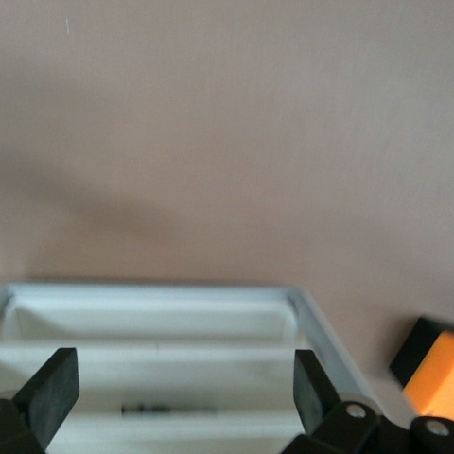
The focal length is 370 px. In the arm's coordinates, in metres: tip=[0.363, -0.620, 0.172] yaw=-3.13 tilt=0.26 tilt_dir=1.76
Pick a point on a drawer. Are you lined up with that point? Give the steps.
Drawer: at (150, 325)
Spot straight below the gripper: (187, 231)
Error right in the image ≈ -0.037 m
Error up in the image ≈ -0.083 m
Image right, in the arm's axes = (cos(yaw), sin(yaw)) = (cos(-3.13), sin(-3.13)) = (-1.000, -0.012)
Image up, in the arm's axes = (-sin(yaw), cos(yaw)) = (0.012, -1.000)
Move = error right · image right + error up · image up = -0.037 · (-1.000, -0.012) + (-0.083) · (0.012, -1.000) = (0.036, 0.083) m
New position = tip + move = (0.363, -0.620) + (0.036, 0.083) = (0.399, -0.537) m
Length of the move = √(0.036² + 0.083²) = 0.090 m
Lined up (within 0.02 m)? 0.090 ≥ 0.02, so no
